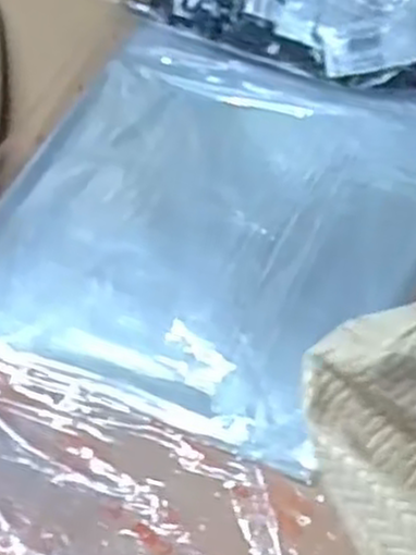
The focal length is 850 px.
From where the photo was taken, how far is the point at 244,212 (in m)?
0.477

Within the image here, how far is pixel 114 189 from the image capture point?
492mm

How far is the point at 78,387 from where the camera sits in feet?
1.364

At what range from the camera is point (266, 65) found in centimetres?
54.7

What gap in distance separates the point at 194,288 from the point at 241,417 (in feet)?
0.259

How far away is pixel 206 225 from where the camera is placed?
1.543 feet

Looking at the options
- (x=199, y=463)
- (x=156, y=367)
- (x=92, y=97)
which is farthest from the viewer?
(x=92, y=97)

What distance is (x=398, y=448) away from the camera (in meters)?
0.327

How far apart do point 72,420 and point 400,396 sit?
17.2 cm

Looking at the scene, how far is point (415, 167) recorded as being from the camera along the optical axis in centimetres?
49.6

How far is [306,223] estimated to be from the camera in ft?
1.558

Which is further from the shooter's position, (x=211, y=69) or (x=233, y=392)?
(x=211, y=69)

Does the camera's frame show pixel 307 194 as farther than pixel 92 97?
No

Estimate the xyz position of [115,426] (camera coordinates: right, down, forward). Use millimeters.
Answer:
(-44, 71, 404)

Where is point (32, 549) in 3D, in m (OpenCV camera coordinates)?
(-0.075, 0.116, 0.356)

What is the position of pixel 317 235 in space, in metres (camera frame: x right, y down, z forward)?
(0.060, -0.023, 0.471)

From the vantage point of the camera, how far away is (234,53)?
551 millimetres

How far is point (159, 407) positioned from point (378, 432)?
0.122 m

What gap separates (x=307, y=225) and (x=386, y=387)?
0.606 feet

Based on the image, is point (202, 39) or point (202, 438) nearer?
point (202, 438)

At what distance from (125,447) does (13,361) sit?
7.3cm

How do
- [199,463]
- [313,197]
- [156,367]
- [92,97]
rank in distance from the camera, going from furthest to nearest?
[92,97], [313,197], [156,367], [199,463]
